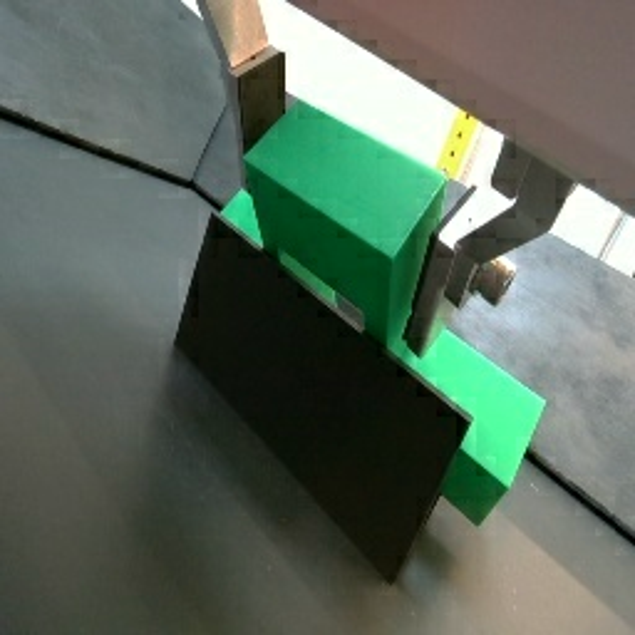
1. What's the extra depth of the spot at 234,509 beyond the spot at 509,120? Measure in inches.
1.5
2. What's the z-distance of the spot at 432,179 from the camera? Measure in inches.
4.7
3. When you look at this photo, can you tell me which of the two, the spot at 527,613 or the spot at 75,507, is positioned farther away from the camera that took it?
spot at 527,613
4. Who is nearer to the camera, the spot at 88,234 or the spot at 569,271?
spot at 88,234
